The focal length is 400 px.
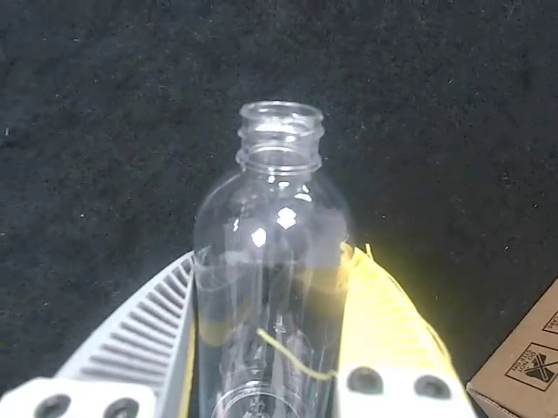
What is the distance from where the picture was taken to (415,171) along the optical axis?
20.5cm

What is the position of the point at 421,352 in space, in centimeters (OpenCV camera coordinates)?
(3.3, 3.3, 8.7)

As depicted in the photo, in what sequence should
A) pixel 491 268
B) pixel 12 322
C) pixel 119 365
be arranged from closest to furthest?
pixel 119 365
pixel 12 322
pixel 491 268

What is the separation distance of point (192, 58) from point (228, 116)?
0.102ft

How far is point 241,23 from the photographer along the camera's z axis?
7.51 inches

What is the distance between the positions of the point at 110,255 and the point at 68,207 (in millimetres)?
27

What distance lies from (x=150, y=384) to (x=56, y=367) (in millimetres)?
110

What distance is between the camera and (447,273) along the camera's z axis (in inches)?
8.03

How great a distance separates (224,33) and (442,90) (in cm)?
11.8

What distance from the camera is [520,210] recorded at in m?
0.216

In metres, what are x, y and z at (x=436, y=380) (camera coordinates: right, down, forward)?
(0.033, 0.035, 0.079)

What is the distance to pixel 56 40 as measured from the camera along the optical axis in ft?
0.565

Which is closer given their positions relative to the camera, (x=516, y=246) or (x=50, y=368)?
(x=50, y=368)

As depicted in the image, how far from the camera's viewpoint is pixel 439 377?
0.262 ft

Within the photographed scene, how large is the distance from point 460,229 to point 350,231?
0.062m

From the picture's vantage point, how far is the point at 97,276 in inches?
6.69

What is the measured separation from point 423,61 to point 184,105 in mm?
128

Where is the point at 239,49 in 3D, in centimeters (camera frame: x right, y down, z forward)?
(-1.4, -7.3, 18.9)

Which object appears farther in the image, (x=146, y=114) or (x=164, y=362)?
(x=146, y=114)

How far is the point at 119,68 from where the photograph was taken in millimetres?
177

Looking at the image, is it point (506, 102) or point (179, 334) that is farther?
point (506, 102)

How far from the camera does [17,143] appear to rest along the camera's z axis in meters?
0.167

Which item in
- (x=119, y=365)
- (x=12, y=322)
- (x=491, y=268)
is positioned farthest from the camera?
(x=491, y=268)
